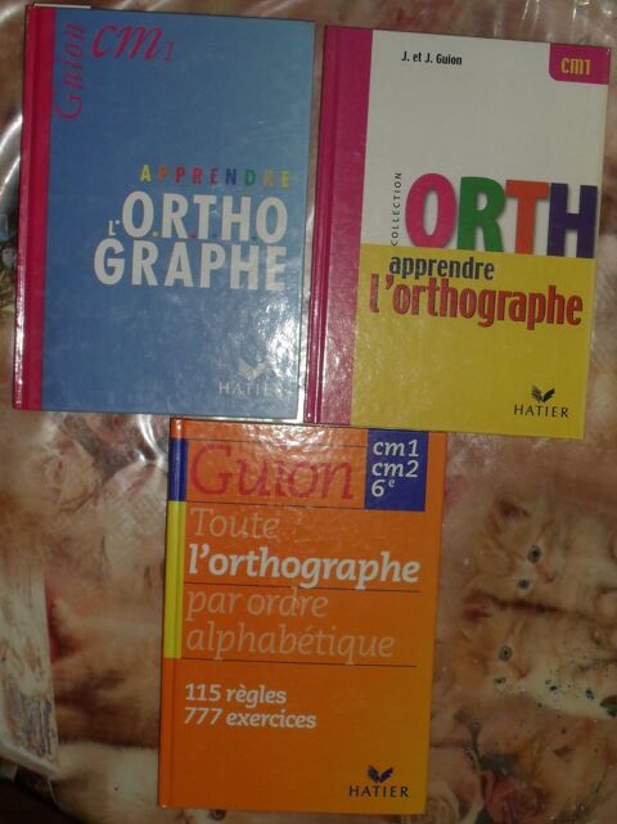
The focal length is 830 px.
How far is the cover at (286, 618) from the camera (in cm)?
53.4
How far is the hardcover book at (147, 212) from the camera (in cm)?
52.0
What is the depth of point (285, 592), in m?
0.53
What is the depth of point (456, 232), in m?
0.52
